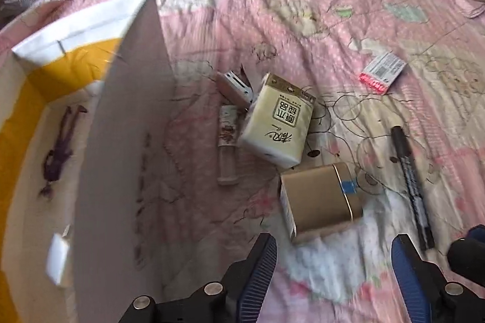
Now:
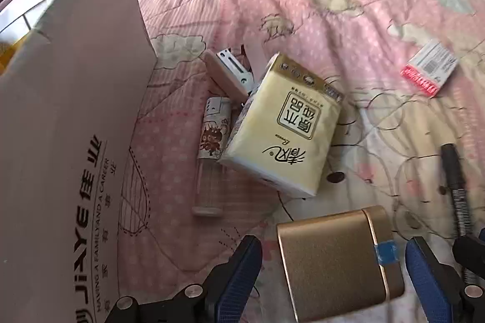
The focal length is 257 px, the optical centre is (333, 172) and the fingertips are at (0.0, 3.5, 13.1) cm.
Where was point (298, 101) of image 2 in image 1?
[284, 103]
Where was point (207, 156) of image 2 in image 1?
[225, 144]
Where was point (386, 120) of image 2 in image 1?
[348, 113]
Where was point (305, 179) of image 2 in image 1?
[293, 152]
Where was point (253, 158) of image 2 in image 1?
[259, 139]
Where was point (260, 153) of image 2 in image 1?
[263, 136]
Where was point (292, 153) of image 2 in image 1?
[283, 136]
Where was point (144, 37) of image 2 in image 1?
[168, 65]
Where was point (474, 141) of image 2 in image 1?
[420, 123]
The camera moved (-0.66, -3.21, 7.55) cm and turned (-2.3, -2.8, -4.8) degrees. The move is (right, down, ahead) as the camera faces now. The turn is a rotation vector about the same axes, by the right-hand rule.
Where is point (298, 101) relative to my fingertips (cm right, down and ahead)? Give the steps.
Match in image 1: (284, 103)
Lens distortion: too large to triangulate
Depth by eye: about 14.3 cm
Right of the camera: about -2.0 cm
Down from the camera: about -4.1 cm
Offset = (right, down, depth) - fingertips = (-2.0, -4.1, 14.3) - (0.0, 3.5, 13.1) = (-2.0, -7.6, 1.2) cm
Between the fingers? no
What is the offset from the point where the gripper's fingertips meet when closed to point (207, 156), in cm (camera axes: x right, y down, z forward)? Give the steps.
Match in image 1: (225, 144)
Lens distortion: significant, but it mostly cancels in the depth
With the camera's turn undone = (225, 144) rotated by (2.3, 2.8, 4.8) degrees = (242, 126)
Parallax in x = 242 - 207 = 35 px
Pixels from centre = 242 - 333 = -91 px
Depth = (focal length * move right - pixels from centre * move ahead) / parallax = (257 * (-0.66) - (-91) * 7.55) / 35 = (-169.62 - (-687.05)) / 35 = 517.43 / 35 = 14.8 cm
Right of the camera: about -8.0 cm
Down from the camera: about -1.0 cm
Offset = (right, down, depth) - fingertips = (-8.0, -1.0, 14.8) - (0.0, 3.5, 13.1) = (-8.0, -4.5, 1.7) cm
Between the fingers? no
